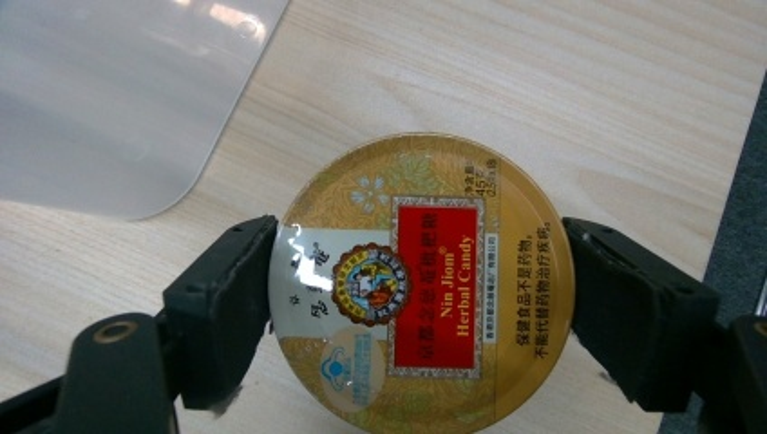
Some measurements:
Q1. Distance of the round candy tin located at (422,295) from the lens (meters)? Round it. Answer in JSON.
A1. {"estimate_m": 0.08}

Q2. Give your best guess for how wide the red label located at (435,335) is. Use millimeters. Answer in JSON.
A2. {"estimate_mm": 12}

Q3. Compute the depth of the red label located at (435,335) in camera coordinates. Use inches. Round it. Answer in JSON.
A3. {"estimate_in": 3}

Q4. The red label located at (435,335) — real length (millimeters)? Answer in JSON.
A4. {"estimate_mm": 31}

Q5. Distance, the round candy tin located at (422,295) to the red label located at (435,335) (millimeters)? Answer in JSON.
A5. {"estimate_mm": 8}

